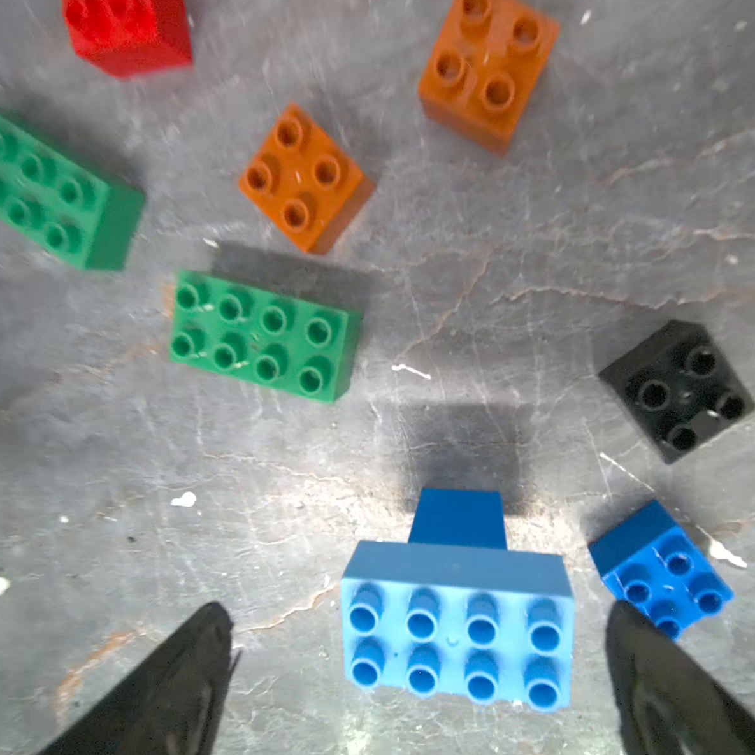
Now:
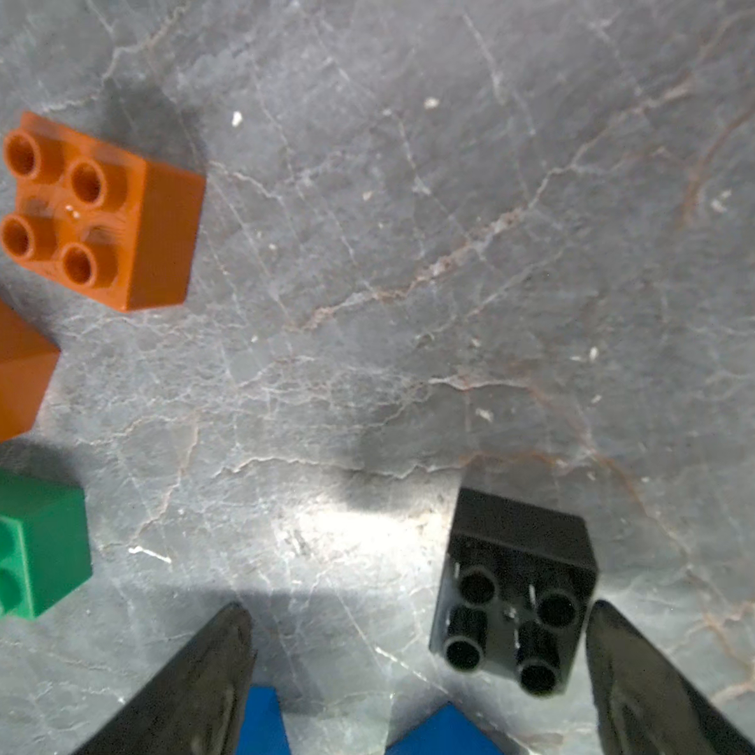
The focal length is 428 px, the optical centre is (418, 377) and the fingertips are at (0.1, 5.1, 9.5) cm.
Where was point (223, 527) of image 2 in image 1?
[489, 347]
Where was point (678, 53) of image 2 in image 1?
out of view
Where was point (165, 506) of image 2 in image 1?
[439, 328]
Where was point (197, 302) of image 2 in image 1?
[515, 156]
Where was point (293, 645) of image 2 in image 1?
[526, 452]
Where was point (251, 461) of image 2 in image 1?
[529, 291]
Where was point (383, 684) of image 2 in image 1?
[600, 485]
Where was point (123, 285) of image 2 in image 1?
[516, 116]
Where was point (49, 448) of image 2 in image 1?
[338, 273]
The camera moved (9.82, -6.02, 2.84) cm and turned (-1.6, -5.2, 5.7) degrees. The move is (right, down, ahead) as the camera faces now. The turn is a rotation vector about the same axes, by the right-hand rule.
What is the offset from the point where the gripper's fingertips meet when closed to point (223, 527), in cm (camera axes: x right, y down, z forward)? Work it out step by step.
Match in image 1: (489, 347)
Lens distortion: small
Without the rotation = (489, 347) rotated by (1.6, 5.2, -5.7) degrees = (526, 325)
Shift in x = 526 - 223 = 303 px
Pixels from centre = 526 - 418 = 108 px
Depth = (focal length * move right - pixels from centre * move ahead) / shift = (428 * 9.82 - 108 * 2.84) / 303 = (4202.96 - 306.72) / 303 = 3896.24 / 303 = 12.9 cm
Right of the camera ≈ -5.8 cm
Down from the camera ≈ 4.2 cm
From the fingertips = (right, down, depth) - fingertips = (-5.8, 4.2, 12.9) - (0.1, 5.1, 9.5) = (-5.9, -0.9, 3.4) cm
Between the fingers? no
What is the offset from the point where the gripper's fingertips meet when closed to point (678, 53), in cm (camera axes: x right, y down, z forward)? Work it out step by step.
Match in image 1: out of view, so can't triangulate
Depth ≈ 8.2 cm
Right of the camera ≈ 5.0 cm
Down from the camera ≈ -5.8 cm
From the fingertips = (right, down, depth) - fingertips = (5.0, -5.8, 8.2) - (0.1, 5.1, 9.5) = (4.9, -10.9, -1.3) cm
Between the fingers? no
